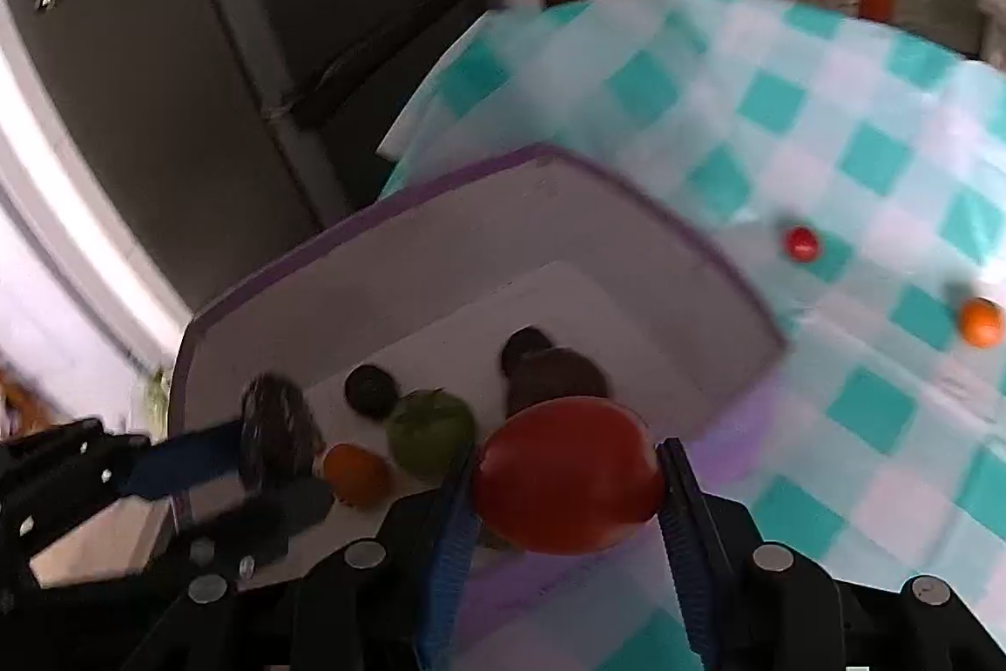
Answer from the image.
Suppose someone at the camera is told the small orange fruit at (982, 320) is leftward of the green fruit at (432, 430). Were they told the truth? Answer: no
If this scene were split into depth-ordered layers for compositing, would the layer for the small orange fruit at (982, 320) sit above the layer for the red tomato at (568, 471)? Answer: no
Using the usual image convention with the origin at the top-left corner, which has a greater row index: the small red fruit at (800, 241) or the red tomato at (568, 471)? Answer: the red tomato
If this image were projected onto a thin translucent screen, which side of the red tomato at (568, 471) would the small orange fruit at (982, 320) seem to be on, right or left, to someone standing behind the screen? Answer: left
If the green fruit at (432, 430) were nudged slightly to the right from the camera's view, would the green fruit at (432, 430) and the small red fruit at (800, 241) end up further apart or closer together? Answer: closer together
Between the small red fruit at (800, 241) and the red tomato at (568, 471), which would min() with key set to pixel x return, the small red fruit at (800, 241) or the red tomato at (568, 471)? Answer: the red tomato
